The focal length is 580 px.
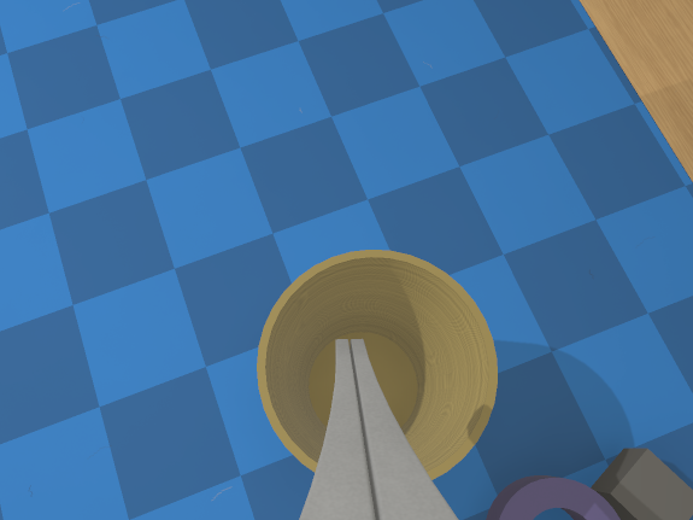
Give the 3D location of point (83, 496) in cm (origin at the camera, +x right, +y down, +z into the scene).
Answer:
(-12.2, 11.0, 26.1)

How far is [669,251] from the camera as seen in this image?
0.307m

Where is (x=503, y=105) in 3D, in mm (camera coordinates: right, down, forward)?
(88, -87, 331)

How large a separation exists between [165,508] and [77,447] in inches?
2.03

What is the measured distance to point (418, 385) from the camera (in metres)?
0.276

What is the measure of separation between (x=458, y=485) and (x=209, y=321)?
143mm

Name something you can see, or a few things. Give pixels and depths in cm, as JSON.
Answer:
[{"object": "block", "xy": [647, 496], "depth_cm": 25.0}, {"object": "cup", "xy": [404, 344], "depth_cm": 27.6}]

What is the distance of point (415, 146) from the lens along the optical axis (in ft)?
1.054

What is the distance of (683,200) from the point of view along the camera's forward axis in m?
0.316

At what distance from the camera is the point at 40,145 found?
315 mm

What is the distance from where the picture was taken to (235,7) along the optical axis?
34.6cm

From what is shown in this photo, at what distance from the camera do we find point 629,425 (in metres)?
0.280

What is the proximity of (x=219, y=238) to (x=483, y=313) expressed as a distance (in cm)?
14.1

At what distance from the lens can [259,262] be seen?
29.8 cm

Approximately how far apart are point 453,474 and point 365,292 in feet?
0.330
